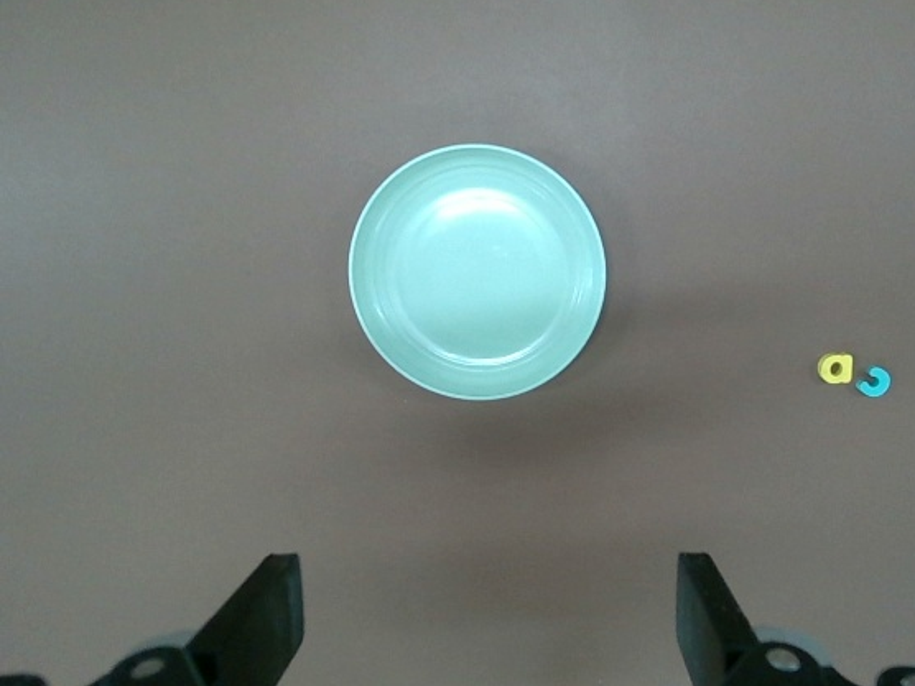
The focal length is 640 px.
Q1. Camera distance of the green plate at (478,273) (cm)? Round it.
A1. 51

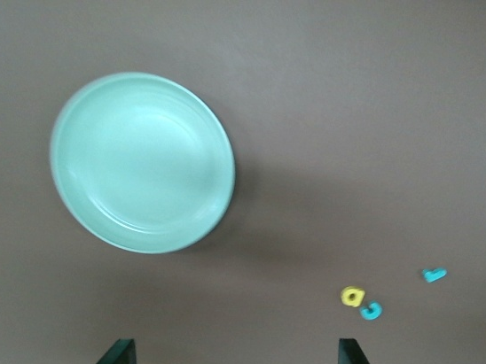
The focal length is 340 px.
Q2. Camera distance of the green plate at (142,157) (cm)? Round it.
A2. 39

